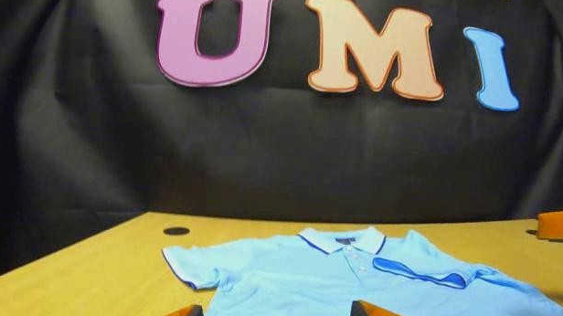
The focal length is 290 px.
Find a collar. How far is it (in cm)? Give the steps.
Pixel: (322, 238)
Endpoints: (305, 240), (385, 240)
Span in the image = 385 - 305 = 80 px
True span: about 14.4 cm
Depth = focal length * true span / span in the image = 290 * 14.4 / 80 = 52.2 cm
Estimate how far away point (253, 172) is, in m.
0.649
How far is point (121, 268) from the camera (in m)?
0.329
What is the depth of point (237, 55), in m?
0.594
